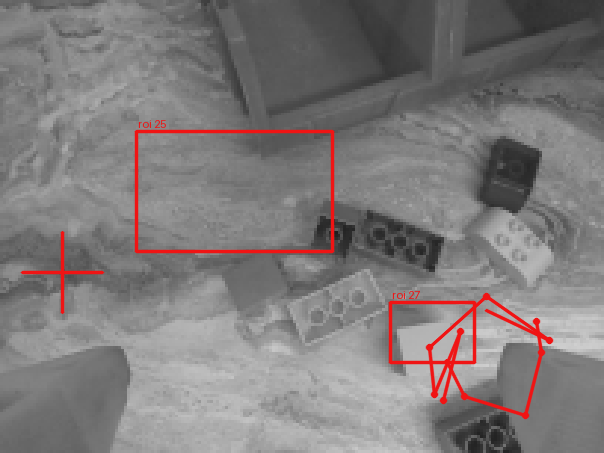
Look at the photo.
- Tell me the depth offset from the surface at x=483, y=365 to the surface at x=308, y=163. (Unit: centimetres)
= 4.8
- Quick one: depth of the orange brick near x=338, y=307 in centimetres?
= 26.5
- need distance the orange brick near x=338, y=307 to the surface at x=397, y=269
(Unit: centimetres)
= 6.1
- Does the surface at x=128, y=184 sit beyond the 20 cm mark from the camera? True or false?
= True
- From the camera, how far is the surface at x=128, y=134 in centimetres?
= 32.6
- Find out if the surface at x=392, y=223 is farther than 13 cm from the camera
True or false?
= True
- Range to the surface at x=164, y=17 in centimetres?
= 36.7
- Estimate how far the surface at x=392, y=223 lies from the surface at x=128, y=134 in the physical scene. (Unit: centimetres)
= 24.0
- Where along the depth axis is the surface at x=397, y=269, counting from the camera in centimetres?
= 29.3
